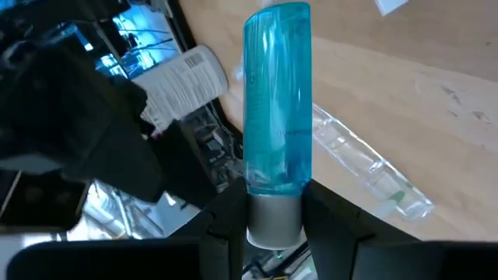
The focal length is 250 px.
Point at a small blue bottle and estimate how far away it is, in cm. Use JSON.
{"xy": [277, 28], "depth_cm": 8.6}
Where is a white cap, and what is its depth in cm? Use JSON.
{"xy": [274, 222], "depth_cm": 9.2}
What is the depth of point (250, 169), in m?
0.10
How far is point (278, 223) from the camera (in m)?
0.09
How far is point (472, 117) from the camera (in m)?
0.15
